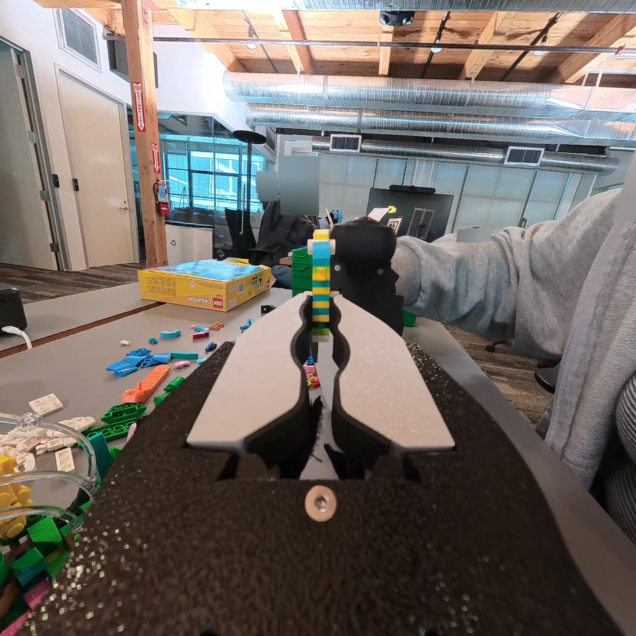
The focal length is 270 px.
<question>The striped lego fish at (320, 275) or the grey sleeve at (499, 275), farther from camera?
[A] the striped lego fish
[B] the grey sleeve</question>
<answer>[B]</answer>
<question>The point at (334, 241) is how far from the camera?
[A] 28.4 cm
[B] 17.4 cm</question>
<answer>[B]</answer>
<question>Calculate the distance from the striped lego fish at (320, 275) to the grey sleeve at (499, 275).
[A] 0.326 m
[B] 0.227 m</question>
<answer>[A]</answer>
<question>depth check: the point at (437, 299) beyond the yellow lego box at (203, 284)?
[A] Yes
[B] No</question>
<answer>[B]</answer>
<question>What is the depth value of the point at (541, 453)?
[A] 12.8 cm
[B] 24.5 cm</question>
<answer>[B]</answer>
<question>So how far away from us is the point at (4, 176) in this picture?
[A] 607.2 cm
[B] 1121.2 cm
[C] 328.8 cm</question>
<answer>[C]</answer>
